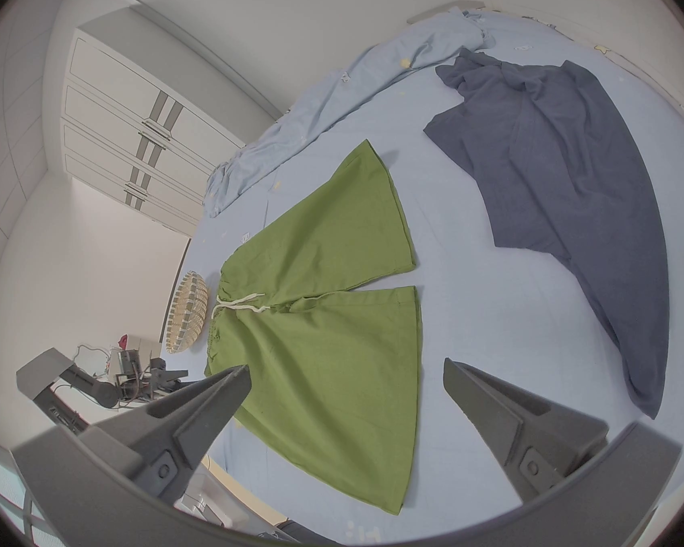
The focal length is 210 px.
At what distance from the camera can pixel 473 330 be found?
0.191 meters

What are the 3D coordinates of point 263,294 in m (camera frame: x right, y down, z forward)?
(-0.154, 0.043, 0.394)

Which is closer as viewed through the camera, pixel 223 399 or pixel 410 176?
pixel 223 399

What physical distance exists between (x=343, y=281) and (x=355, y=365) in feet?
0.383

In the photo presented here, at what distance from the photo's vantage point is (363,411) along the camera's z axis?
0.220 metres

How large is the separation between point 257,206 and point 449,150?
22.36 inches

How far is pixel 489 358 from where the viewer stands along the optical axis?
0.172 metres

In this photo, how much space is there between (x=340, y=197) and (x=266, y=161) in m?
0.508

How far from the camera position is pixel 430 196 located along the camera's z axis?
27.4 cm

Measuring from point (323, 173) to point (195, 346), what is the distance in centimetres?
65.6

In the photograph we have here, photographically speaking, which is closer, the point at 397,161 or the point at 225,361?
the point at 397,161

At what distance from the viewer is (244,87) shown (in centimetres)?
111.7

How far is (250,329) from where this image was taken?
378 millimetres

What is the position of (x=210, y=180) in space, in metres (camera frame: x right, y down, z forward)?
(-0.765, -0.531, 1.020)

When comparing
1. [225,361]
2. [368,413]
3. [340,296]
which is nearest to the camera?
[368,413]

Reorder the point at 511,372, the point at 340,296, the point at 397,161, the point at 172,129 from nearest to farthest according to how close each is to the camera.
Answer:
the point at 511,372, the point at 340,296, the point at 397,161, the point at 172,129

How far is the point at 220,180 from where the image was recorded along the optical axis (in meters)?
0.991

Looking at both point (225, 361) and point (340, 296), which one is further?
point (225, 361)

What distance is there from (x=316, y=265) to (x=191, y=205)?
194.4 cm

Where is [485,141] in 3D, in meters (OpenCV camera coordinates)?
(0.207, -0.188, 0.228)

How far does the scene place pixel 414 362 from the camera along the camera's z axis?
0.683ft

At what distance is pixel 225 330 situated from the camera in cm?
40.2

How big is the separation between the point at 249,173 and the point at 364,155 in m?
0.605
